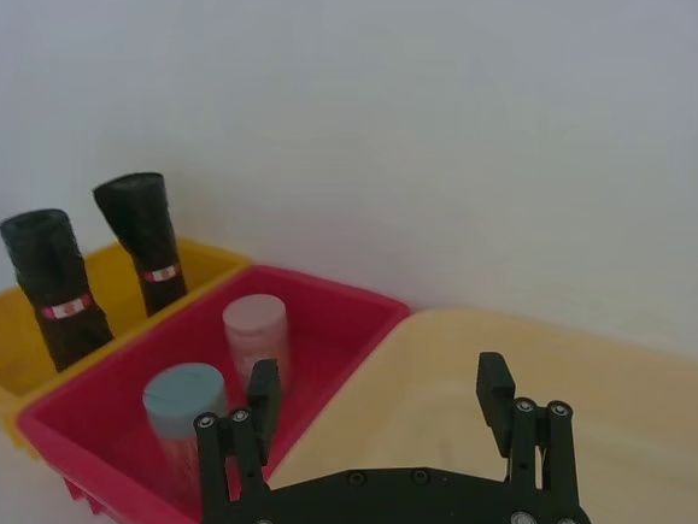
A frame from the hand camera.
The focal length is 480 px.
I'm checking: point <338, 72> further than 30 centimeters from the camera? yep
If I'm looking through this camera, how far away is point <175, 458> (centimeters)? It's roughly 30.1 centimeters from the lens.
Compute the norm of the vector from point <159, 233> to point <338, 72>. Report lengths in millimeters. Around 216 millimeters.
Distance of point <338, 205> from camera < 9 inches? nope
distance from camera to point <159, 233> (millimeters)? Maybe 437 millimeters.
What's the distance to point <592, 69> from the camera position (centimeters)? Maybe 27.4 centimeters.
